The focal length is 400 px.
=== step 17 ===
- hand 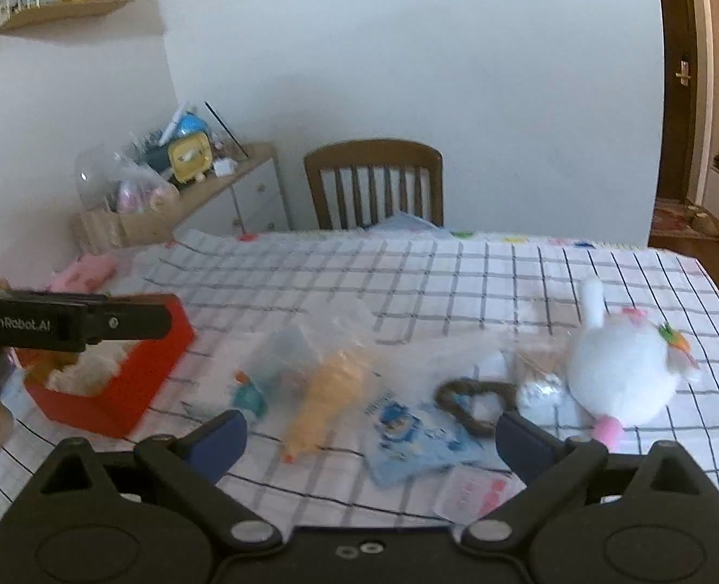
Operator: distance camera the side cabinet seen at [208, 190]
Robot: ~101.8 centimetres
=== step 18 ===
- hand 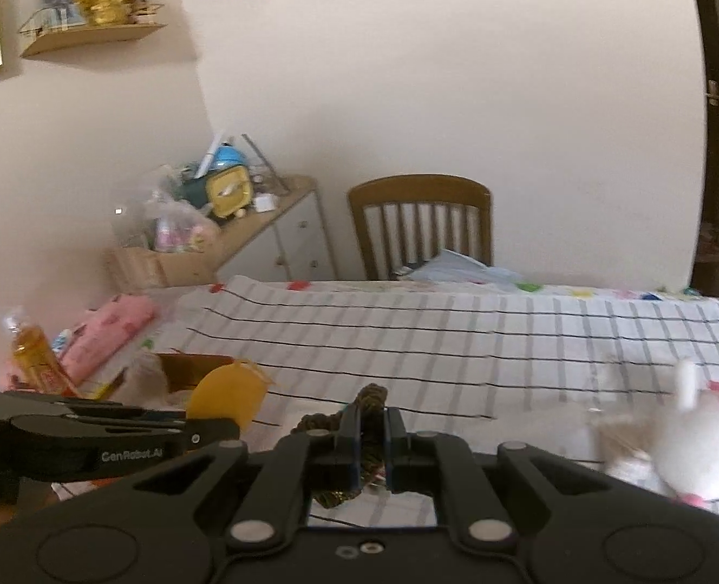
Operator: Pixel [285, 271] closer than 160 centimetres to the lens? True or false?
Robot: true
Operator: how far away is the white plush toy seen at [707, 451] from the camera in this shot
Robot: ~20.3 centimetres
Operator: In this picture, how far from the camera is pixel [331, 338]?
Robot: ~55.6 centimetres
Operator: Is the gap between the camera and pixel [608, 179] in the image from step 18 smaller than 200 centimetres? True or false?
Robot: true
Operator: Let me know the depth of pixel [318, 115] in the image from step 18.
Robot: ~120.6 centimetres
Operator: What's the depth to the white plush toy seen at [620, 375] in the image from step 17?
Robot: ~25.8 centimetres
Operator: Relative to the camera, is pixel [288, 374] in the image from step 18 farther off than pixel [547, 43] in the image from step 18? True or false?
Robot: false
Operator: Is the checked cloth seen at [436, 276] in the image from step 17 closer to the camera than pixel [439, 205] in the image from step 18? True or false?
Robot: true
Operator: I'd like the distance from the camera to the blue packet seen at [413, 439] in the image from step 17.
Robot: ~30.7 centimetres
